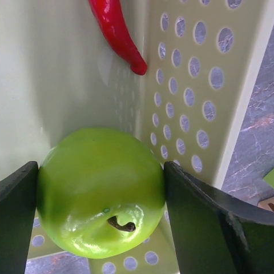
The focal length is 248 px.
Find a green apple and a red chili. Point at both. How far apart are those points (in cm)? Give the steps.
Green apple: at (101, 191), depth ≈ 12.0 cm
Red chili: at (115, 31), depth ≈ 13.2 cm
Offset in the image plane ≈ 8.4 cm
Depth offset = 13.2 − 12.0 = 1.2 cm
Distance = √(offset in the image plane² + depth offset²) = √(8.4² + 1.2²) = 8.5 cm
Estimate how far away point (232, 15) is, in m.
0.09
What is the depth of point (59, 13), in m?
0.13
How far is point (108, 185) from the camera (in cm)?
12.1
